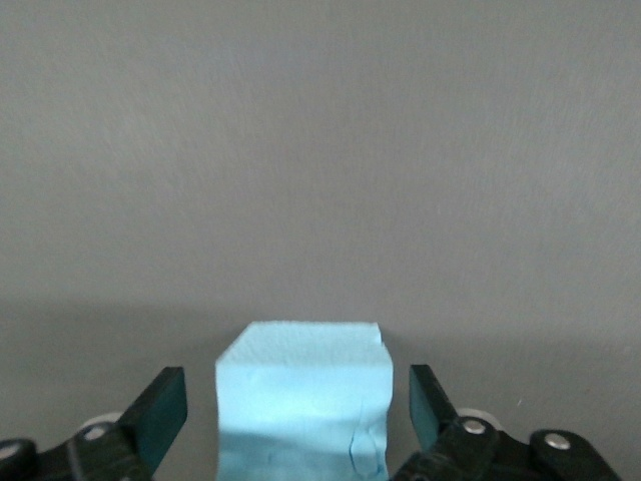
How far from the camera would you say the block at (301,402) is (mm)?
Somewhere near 135 mm.
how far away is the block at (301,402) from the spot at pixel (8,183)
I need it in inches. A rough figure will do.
Best guess: 7 in.
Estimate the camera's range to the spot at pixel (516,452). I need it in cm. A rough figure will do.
Estimated at 10 cm.
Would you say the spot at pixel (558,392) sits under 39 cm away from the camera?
yes
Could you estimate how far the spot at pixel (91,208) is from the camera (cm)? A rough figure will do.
Its depth is about 19 cm.
